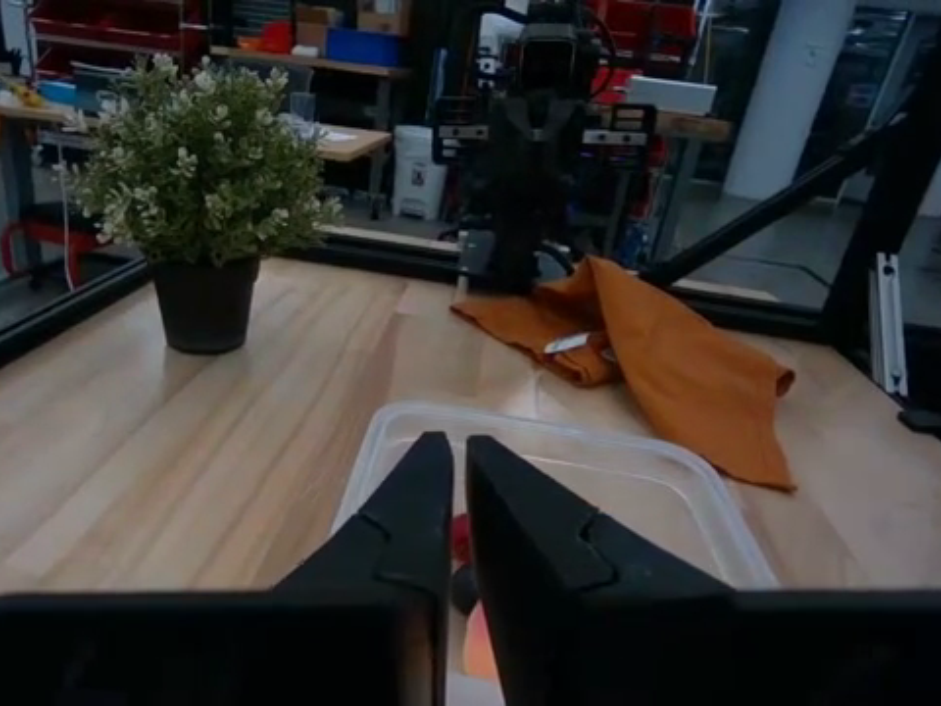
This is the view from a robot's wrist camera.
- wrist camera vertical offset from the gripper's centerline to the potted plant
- In the wrist camera image, the vertical offset of the potted plant from the gripper's pointing line is 2.1 centimetres up.
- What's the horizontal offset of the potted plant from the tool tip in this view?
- The left/right gap between the gripper fingers and the potted plant measures 14.7 centimetres to the left.
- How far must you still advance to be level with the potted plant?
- The remaining forward travel before the fingers are even with the potted plant is 33.2 centimetres.
